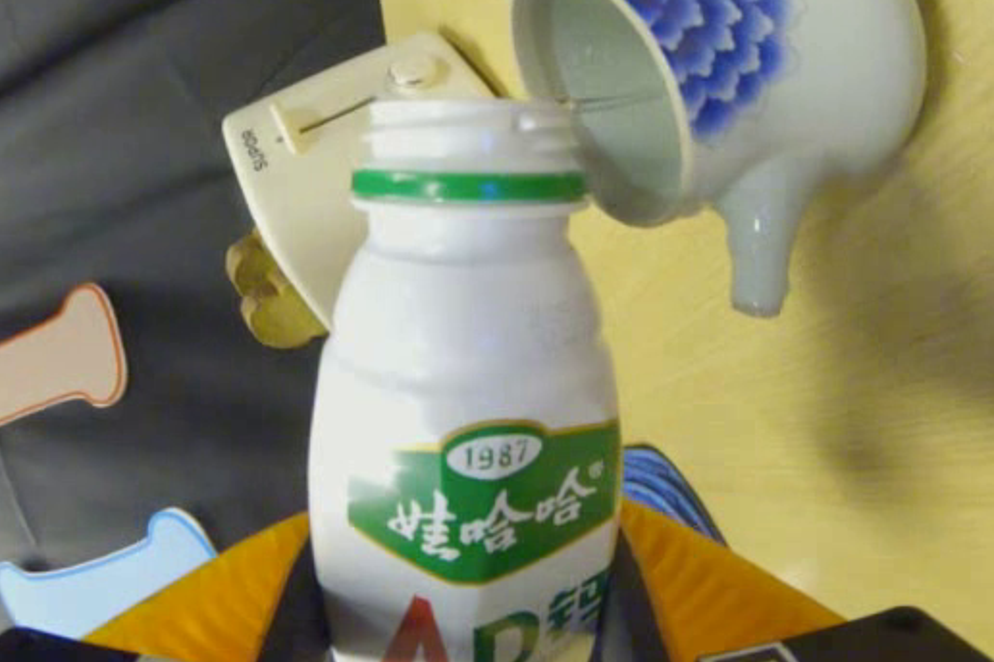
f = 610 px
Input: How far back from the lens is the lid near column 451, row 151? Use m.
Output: 0.082m
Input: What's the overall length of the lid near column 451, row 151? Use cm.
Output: 3.1cm
